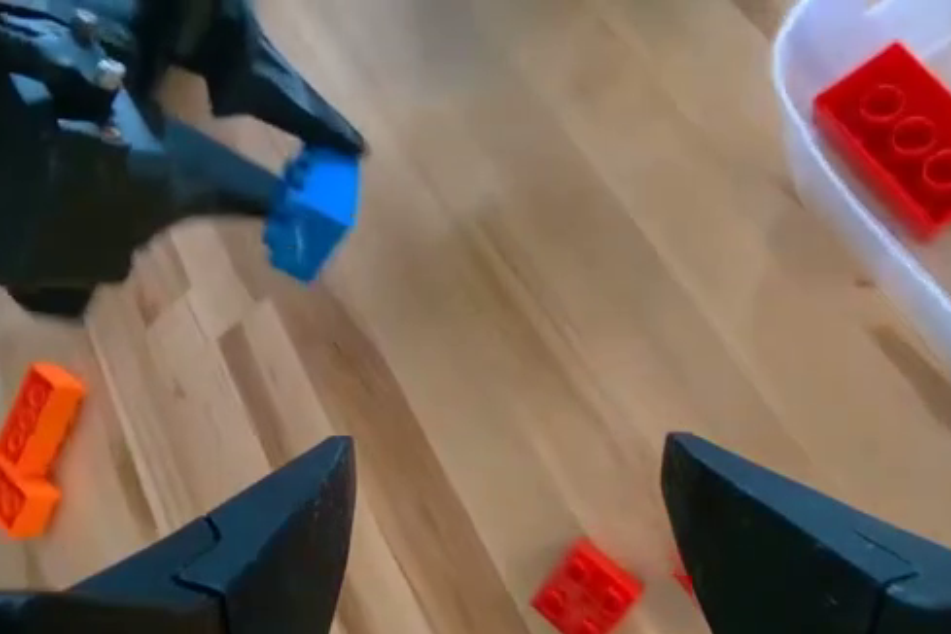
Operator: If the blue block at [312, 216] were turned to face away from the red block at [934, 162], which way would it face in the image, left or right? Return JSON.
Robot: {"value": "left"}
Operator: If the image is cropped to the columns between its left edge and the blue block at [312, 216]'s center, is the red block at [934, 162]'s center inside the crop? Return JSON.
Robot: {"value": "no"}
